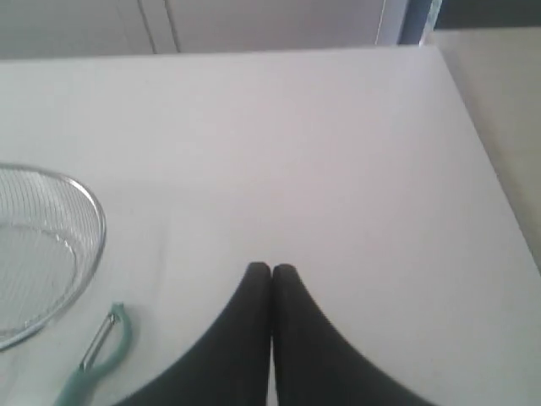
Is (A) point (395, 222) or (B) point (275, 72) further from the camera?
(B) point (275, 72)

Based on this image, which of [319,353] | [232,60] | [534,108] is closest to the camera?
[319,353]

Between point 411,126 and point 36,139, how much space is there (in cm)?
49.7

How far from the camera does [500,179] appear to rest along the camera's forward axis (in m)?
0.496

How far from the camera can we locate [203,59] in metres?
0.657

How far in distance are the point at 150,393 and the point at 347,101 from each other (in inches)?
21.94

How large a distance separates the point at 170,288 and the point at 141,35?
2.494 ft

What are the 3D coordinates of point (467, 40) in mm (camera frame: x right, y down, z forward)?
(313, -228, 665)

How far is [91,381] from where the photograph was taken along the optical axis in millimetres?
370

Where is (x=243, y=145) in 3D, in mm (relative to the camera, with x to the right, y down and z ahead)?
(-35, -50, 541)

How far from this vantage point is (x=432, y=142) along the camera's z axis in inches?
20.91

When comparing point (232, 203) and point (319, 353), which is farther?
point (232, 203)

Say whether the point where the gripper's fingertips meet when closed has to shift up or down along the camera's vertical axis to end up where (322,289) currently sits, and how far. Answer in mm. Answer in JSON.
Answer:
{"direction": "down", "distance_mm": 71}

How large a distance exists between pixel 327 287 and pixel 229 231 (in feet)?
0.403

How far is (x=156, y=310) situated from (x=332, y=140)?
0.294 metres

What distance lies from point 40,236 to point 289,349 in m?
0.462

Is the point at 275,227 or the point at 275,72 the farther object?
the point at 275,72

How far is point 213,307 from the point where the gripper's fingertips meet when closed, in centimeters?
30.9

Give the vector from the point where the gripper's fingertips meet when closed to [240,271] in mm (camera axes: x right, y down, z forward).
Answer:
(-32, 56, 312)

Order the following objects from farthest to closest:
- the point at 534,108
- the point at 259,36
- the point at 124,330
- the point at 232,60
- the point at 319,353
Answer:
the point at 259,36
the point at 232,60
the point at 534,108
the point at 124,330
the point at 319,353

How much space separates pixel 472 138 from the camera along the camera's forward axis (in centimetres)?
53.2

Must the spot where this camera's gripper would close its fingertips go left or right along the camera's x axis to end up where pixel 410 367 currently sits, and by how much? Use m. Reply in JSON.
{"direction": "right", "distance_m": 0.123}

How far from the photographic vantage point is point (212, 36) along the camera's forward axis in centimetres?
99.1

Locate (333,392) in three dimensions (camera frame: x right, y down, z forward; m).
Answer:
(0.009, 0.030, 0.061)

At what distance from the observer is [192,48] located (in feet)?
3.340

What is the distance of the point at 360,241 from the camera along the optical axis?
44.9 centimetres

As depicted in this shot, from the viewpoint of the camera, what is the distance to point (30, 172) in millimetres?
440
